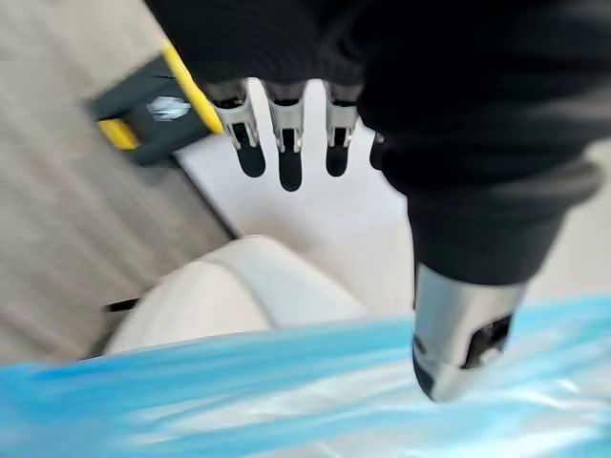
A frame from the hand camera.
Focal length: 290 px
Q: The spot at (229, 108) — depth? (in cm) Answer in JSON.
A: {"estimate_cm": 13.0}
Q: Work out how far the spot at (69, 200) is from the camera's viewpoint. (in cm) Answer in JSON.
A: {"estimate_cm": 86.5}
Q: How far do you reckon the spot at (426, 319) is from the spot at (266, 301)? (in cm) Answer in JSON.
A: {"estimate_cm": 82.0}
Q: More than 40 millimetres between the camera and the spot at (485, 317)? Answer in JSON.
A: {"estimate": true}
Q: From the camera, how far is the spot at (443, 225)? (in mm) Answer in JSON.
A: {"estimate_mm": 54}
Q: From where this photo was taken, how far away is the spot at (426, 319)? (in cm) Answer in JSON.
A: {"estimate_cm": 7.1}
